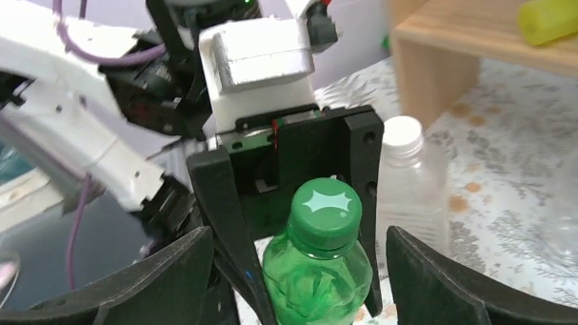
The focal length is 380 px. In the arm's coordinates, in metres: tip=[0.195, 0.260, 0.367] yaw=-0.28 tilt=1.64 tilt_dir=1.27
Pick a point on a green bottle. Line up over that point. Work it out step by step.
Green bottle: at (317, 269)
Spot straight below the gripper: (320, 277)
Offset right in the image ~ -0.001 m
Offset up in the image ~ 0.005 m
Image right, in the arm's axes = (cos(yaw), sin(yaw)) = (cos(-0.28), sin(-0.28)) = (0.961, -0.276)
Image up, in the arm's axes = (-sin(yaw), cos(yaw)) = (0.276, 0.961)
Move = offset right * image right + offset up * image up = -0.001 * (0.961, -0.276) + 0.005 * (0.276, 0.961) = (0.000, 0.005) m
New position = tip + move = (0.195, 0.260) + (0.000, 0.005) = (0.195, 0.265) m
Length of the move = sqrt(0.000**2 + 0.005**2) = 0.005 m
Already lined up (within 0.02 m)? 0.005 < 0.02, so yes
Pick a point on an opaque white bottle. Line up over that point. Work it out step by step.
Opaque white bottle: at (412, 173)
Spot straight below the gripper: (320, 277)
Offset right in the image ~ 0.063 m
Offset up in the image ~ 0.163 m
Image right, in the arm's axes = (cos(yaw), sin(yaw)) = (cos(-0.28), sin(-0.28)) = (0.961, -0.276)
Image up, in the arm's axes = (-sin(yaw), cos(yaw)) = (0.276, 0.961)
Move = offset right * image right + offset up * image up = 0.063 * (0.961, -0.276) + 0.163 * (0.276, 0.961) = (0.106, 0.139) m
New position = tip + move = (0.195, 0.260) + (0.106, 0.139) = (0.301, 0.399) m
Length of the move = sqrt(0.106**2 + 0.139**2) = 0.175 m
Already lined up (within 0.02 m)? 0.175 >= 0.02, so no
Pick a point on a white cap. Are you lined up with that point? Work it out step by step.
White cap: at (402, 139)
Spot straight below the gripper: (320, 277)
Offset right in the image ~ 0.059 m
Offset up in the image ~ 0.173 m
Image right, in the arm's axes = (cos(yaw), sin(yaw)) = (cos(-0.28), sin(-0.28)) = (0.961, -0.276)
Image up, in the arm's axes = (-sin(yaw), cos(yaw)) = (0.276, 0.961)
Move = offset right * image right + offset up * image up = 0.059 * (0.961, -0.276) + 0.173 * (0.276, 0.961) = (0.104, 0.150) m
New position = tip + move = (0.195, 0.260) + (0.104, 0.150) = (0.299, 0.410) m
Length of the move = sqrt(0.104**2 + 0.150**2) = 0.183 m
Lined up (within 0.02 m)? 0.183 >= 0.02, so no
